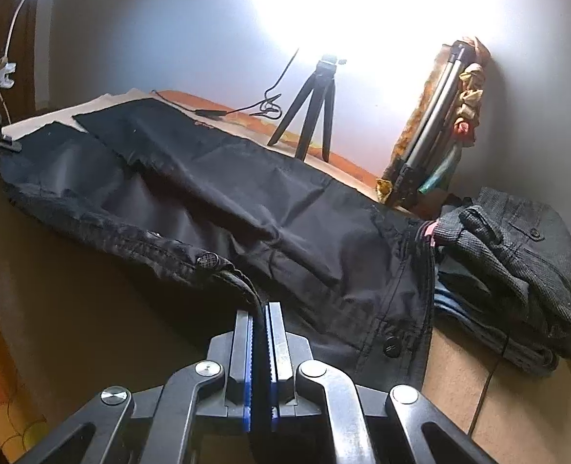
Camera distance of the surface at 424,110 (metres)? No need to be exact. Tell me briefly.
The distance between the lens and the surface at 424,110 is 0.44m.
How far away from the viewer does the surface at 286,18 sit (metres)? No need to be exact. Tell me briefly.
Measured from the camera, the surface at 286,18 is 0.49m away.
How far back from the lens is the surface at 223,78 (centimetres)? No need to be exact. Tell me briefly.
The surface at 223,78 appears at a camera distance of 62cm.
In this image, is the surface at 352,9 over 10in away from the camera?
yep
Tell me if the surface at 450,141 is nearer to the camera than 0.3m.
nope
